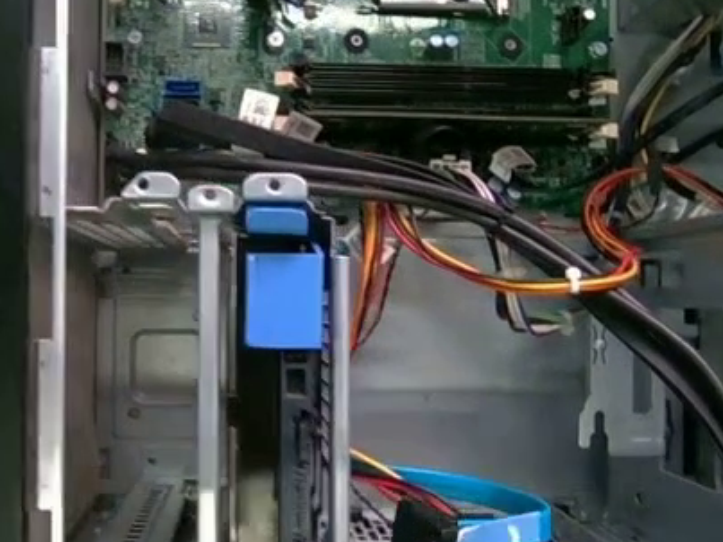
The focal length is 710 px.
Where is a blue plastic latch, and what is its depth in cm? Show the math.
Position in the image: (284, 282)
Edges: (284, 253), (284, 349)
Apparent size = 349 - 253 = 96 px
Physical size ≈ 2.6 cm
Depth = focal length * physical size / apparent size = 710 * 2.6 / 96 = 19.2 cm
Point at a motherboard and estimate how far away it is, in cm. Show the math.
Position in the image: (415, 6)
Edges: (108, 26), (609, 26)
Apparent size = 609 - 108 = 501 px
Physical size ≈ 24.2 cm
Depth = focal length * physical size / apparent size = 710 * 24.2 / 501 = 34.3 cm
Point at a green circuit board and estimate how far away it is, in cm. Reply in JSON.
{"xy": [180, 18], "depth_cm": 33.5}
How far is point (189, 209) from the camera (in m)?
0.196
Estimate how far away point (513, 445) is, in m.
0.357
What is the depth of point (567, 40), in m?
0.337
